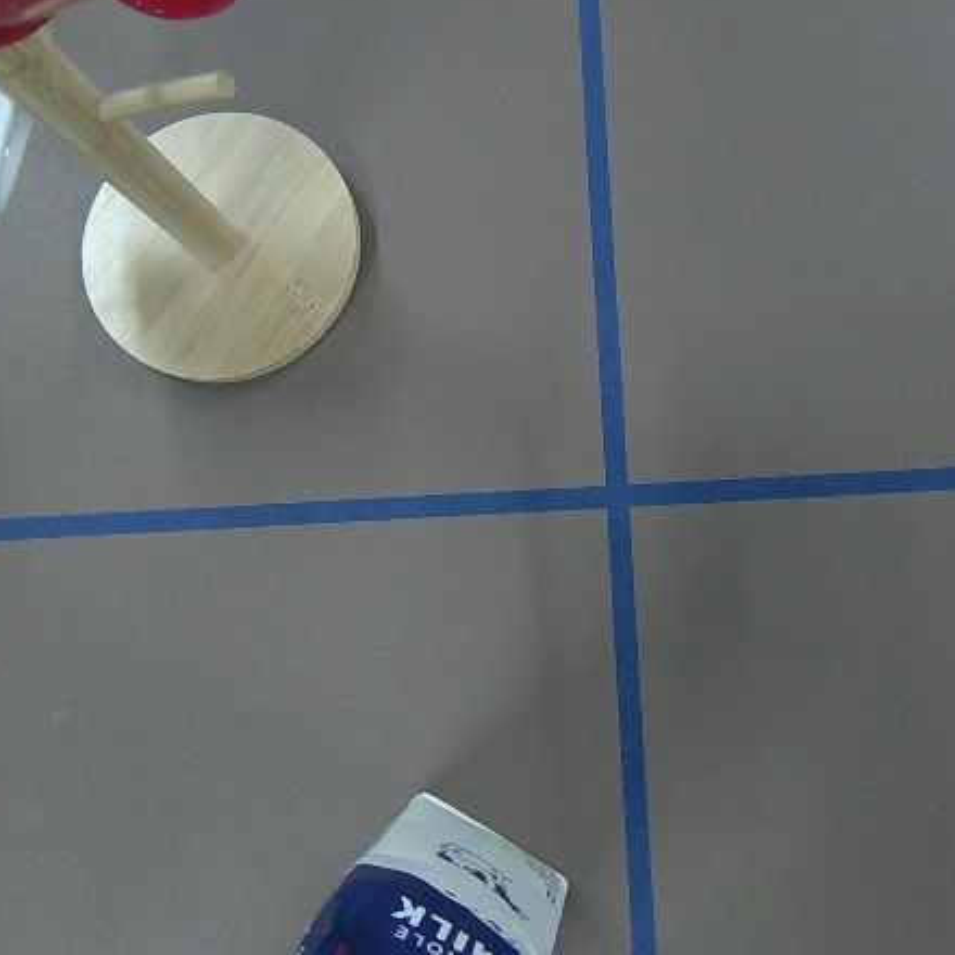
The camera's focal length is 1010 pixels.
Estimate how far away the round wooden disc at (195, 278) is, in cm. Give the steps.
True span ≈ 12.4 cm
Edges: (127, 350), (318, 151)
Apparent span = sqrt((318 - 127)^2 + (350 - 151)^2) = 276 px
Depth = focal length * true span / apparent span = 1010 * 12.4 / 276 = 45.4 cm
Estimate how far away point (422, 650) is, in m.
0.441
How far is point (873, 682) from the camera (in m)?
0.432
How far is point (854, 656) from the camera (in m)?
0.434
